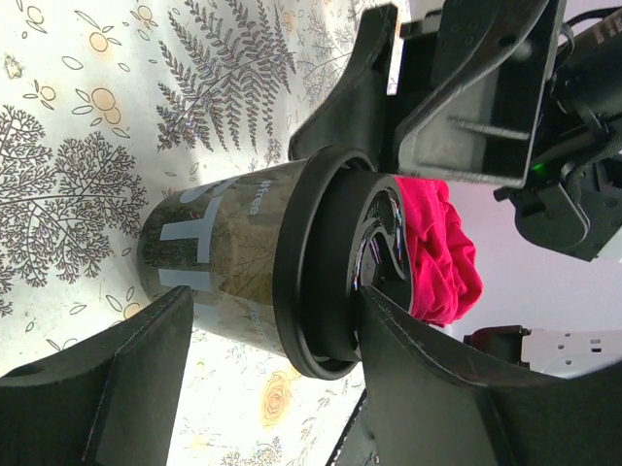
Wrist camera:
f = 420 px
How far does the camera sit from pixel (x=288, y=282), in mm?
Its depth is about 129 mm.
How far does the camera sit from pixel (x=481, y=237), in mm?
Its depth is about 776 mm.
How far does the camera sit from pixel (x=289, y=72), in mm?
Its depth is about 313 mm.
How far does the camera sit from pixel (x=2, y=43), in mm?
Its depth is about 139 mm.
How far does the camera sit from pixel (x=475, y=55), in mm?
Its depth is about 194 mm.
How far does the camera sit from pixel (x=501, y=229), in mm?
Its depth is about 756 mm.
